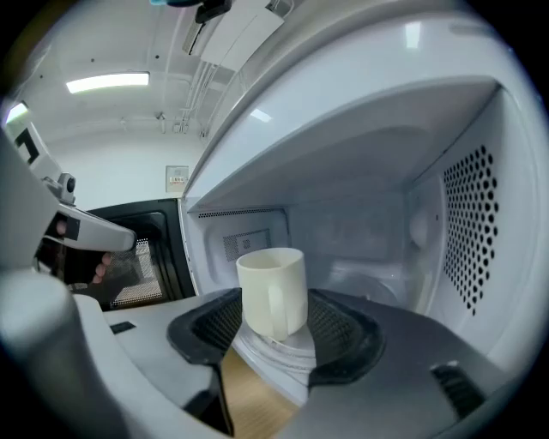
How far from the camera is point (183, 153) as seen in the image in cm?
210.7

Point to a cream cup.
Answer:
[273,292]

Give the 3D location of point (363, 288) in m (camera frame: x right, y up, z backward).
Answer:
(0.160, -0.116, -0.191)

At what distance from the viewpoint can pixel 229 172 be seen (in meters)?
0.065

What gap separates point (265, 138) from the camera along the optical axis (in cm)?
4.3

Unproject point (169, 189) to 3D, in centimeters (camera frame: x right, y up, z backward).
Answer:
(-194.2, 64.6, -199.5)

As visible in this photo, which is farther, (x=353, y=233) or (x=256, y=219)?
(x=256, y=219)

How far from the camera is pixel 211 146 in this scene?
7.6 cm

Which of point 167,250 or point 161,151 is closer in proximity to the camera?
point 167,250

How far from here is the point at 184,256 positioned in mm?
193

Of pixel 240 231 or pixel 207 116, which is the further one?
pixel 207 116

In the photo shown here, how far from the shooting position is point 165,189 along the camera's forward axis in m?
1.943

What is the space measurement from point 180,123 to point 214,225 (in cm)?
301.9

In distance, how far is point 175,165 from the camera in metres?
2.035

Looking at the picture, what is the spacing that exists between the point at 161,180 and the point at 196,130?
1.277 m

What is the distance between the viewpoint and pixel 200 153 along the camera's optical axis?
2.315 meters

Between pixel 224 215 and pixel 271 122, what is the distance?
9.05 inches

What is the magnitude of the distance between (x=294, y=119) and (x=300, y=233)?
1.105ft
